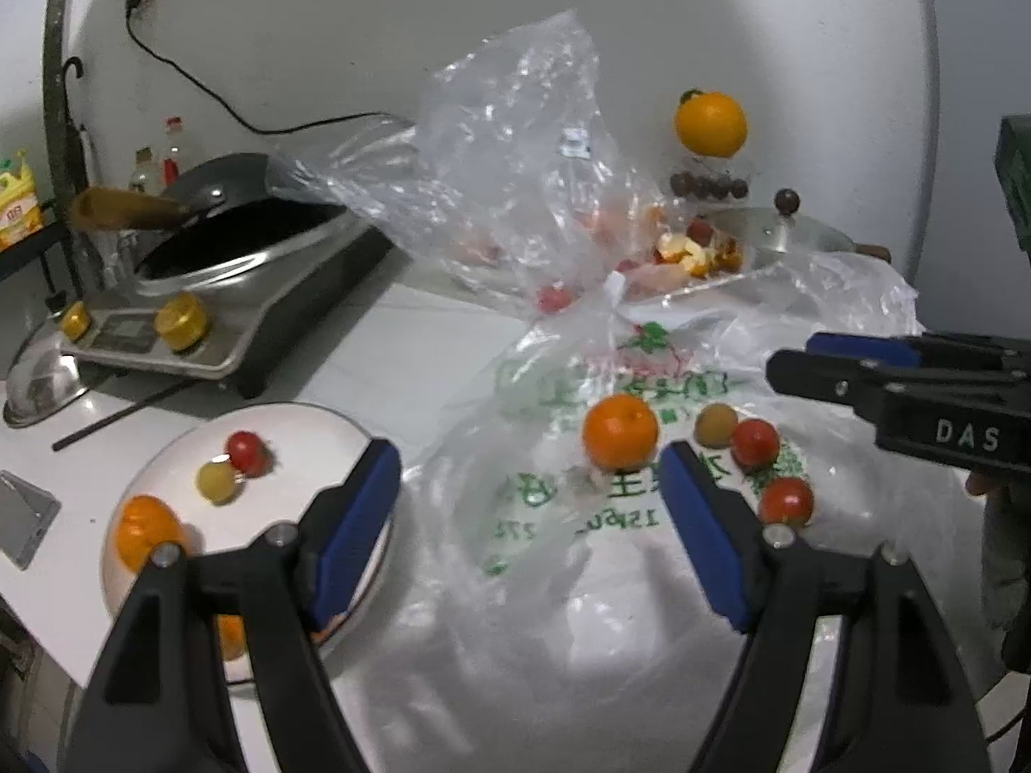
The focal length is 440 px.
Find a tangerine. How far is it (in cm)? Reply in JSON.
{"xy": [618, 433], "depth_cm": 21.1}
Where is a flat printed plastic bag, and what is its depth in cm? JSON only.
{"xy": [579, 518], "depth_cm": 20.0}
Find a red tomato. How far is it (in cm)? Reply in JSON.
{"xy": [246, 452], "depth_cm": 20.5}
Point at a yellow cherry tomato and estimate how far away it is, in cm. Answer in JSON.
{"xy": [716, 423], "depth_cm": 22.6}
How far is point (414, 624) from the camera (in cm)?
14.9
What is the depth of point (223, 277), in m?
0.303
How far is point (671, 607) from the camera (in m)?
0.152
